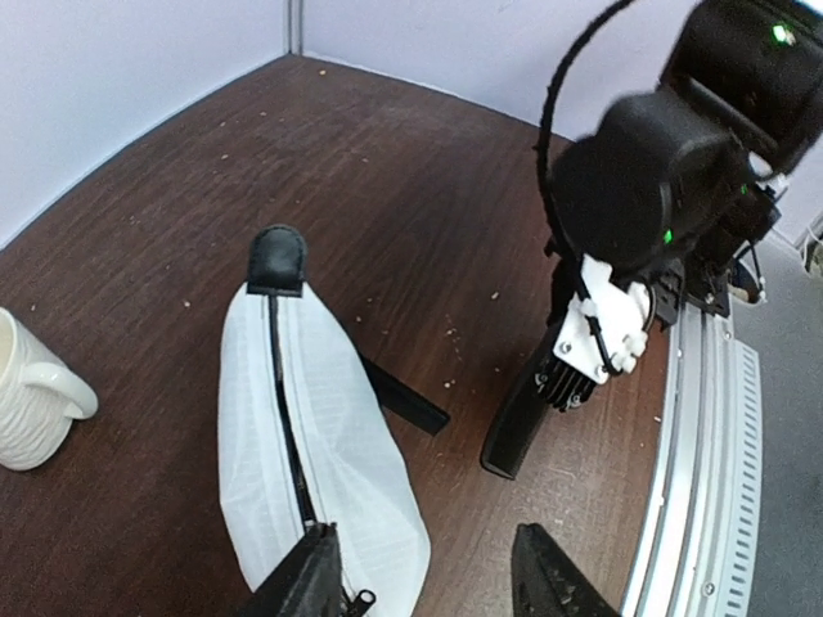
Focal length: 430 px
Do you agree or disagree: the gripper isn't to the right of the white pouch in the wrist camera image.
Answer: disagree
If you rotated this photo by 180 degrees, would the zip at pixel (364,598) be the higher of the two, compared with the white pouch?
Answer: yes
